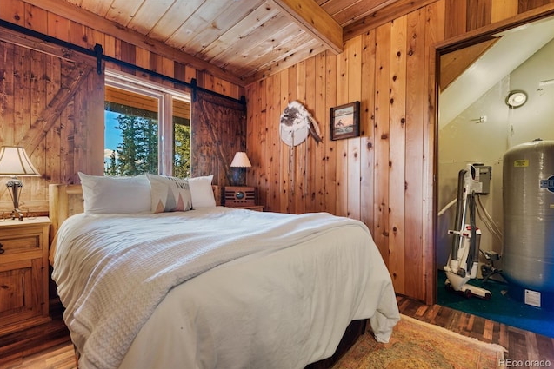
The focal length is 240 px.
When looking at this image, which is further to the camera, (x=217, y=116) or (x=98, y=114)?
(x=217, y=116)

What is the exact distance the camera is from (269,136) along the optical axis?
339cm

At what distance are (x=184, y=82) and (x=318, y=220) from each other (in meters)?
2.58

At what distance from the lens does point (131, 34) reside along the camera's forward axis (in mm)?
2546

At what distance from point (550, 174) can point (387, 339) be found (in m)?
2.02

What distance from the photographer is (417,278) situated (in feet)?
6.89

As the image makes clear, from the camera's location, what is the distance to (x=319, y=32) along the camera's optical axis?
2.26m

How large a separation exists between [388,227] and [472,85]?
6.15ft

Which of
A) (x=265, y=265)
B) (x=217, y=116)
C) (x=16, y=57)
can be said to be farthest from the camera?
(x=217, y=116)

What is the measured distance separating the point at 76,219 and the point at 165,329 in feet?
5.33

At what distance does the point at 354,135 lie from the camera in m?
2.51

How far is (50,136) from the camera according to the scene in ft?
6.93

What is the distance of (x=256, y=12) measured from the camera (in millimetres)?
2295

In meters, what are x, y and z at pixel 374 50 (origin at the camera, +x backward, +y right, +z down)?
(-2.38, 0.95, -1.31)

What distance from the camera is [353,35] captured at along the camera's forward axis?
8.23 ft

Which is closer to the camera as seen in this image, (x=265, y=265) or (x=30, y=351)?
(x=265, y=265)

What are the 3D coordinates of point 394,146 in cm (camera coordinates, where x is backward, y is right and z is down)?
(-226, 109, -35)

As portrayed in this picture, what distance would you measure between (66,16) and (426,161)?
342cm

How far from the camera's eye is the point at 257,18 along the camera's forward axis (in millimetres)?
2385

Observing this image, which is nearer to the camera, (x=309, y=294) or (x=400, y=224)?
(x=309, y=294)

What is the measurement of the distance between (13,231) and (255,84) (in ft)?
9.94

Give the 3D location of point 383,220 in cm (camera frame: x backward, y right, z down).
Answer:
(-233, 102, 35)

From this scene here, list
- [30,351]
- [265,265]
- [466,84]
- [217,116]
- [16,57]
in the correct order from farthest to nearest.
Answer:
[217,116]
[466,84]
[16,57]
[30,351]
[265,265]
